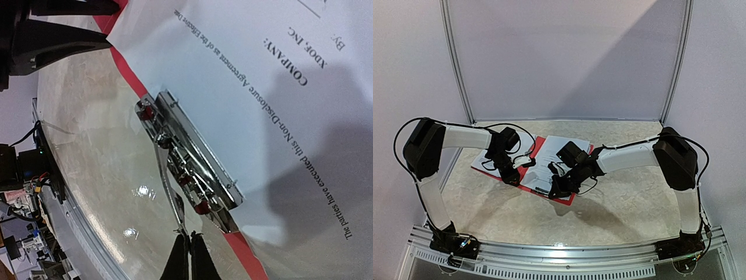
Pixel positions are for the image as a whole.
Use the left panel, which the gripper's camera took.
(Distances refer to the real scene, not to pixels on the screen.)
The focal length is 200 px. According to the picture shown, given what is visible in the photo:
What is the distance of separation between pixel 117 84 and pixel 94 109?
0.159ft

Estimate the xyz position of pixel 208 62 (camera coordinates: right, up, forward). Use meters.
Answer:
(0.009, 0.033, 0.082)

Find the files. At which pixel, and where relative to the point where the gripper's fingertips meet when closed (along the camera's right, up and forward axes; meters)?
[262, 76], offset (0.027, 0.076, -0.024)

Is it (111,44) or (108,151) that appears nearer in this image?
(111,44)

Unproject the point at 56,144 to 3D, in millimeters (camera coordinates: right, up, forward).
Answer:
(-231, -9, 298)

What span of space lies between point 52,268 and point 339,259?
164.4 cm

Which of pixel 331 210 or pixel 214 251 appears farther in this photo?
pixel 214 251

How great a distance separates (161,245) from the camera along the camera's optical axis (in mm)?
145

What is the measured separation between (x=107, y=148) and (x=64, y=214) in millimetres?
312

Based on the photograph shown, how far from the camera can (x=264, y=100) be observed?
0.069 m

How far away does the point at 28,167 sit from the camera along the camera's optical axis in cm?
29.8

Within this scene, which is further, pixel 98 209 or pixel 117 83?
pixel 98 209

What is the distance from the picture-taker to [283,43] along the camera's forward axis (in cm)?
6.3

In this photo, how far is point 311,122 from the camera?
61 millimetres

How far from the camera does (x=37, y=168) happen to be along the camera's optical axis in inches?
12.28

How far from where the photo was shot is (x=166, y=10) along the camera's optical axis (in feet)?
0.295

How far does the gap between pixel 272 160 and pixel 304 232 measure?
0.123 ft

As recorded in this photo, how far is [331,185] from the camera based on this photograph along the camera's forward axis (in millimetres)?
62

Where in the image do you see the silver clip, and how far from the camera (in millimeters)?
[192,163], 90 millimeters
